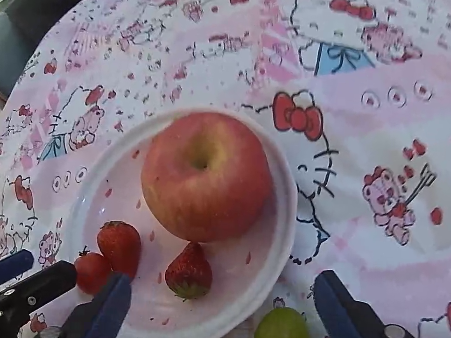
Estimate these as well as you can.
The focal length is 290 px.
**If I put my fingers on the left side of the apple, from the camera's view, are they between the apple and the cherry tomato seen at x=91, y=271? Return JSON.**
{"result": "yes"}

**If told to leave out the narrower object, which of the apple or the green fruit seen at x=280, y=334 would you keep? Return JSON.**
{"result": "the apple"}

**Starting a slow upward pan at the bottom of the picture, which would a viewer see before the other: the green fruit seen at x=280, y=334 or the apple? Return JSON.**
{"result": "the green fruit"}

**Is the x-value of the apple larger than that of the cherry tomato seen at x=91, y=271 in the image? Return JSON.**
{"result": "yes"}

**Would a positive result for the width of the apple minus the width of the green fruit seen at x=280, y=334 indicate a calculation mistake? Return JSON.**
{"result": "no"}

